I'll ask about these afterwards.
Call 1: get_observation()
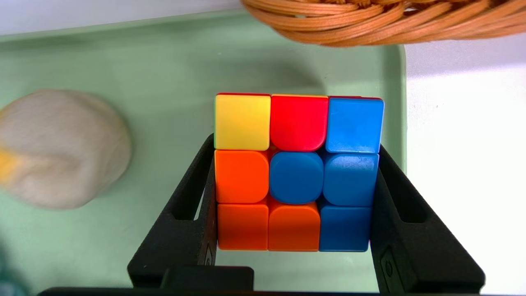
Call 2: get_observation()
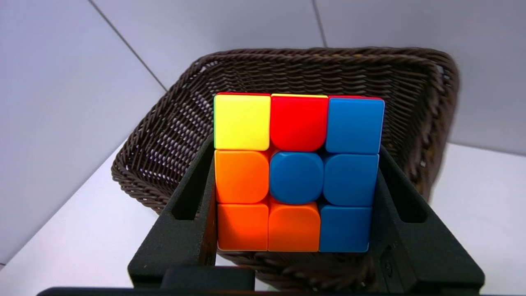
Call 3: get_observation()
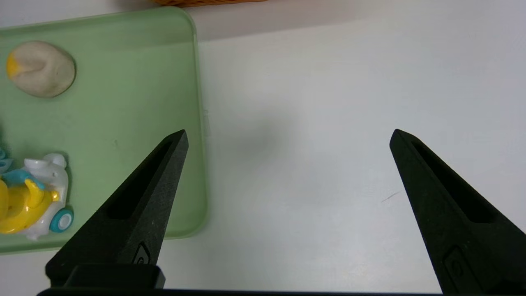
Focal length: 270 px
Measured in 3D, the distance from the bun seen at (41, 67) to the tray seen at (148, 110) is 0.118 m.
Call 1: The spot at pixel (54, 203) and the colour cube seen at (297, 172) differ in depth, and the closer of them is the colour cube seen at (297, 172).
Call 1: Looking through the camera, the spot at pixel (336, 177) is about 0.097 m away.
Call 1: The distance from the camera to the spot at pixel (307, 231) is 0.101 m.
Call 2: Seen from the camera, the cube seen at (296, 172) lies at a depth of 0.096 m.
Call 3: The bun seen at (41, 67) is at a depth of 0.290 m.
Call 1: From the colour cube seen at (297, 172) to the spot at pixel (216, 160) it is 0.030 m.
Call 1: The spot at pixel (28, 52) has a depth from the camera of 0.148 m.
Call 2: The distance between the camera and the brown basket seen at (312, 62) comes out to 0.258 m.
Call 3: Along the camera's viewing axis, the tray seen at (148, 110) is 0.314 m out.
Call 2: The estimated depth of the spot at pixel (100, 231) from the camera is 0.383 m.
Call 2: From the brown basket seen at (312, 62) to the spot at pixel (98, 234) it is 0.371 m.
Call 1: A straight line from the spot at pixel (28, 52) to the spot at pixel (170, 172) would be 0.103 m long.
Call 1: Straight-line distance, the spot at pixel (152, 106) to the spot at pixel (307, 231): 0.112 m.
